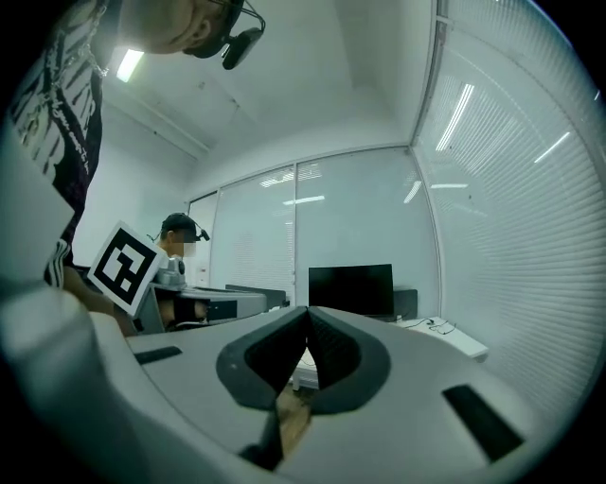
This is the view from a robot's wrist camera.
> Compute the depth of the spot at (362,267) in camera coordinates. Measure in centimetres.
about 97.5 cm
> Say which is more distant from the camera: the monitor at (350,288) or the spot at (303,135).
the spot at (303,135)
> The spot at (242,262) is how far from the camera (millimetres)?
about 1532 mm
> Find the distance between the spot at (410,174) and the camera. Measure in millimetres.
about 1110 mm
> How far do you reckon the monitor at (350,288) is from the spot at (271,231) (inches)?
about 37.9 in
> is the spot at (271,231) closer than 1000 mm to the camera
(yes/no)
no
